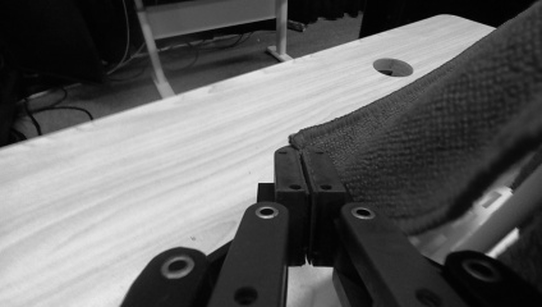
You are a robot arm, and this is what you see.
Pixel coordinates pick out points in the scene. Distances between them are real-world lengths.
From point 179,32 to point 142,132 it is 133.6 cm.
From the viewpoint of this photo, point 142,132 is 25.9 cm away.
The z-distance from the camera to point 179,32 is 140.4 cm.
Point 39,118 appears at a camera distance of 129.2 cm.
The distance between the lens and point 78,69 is 124.0 cm.
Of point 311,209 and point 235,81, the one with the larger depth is point 235,81.
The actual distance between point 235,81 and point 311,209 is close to 26.8 cm.
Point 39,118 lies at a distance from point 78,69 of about 31.2 cm.
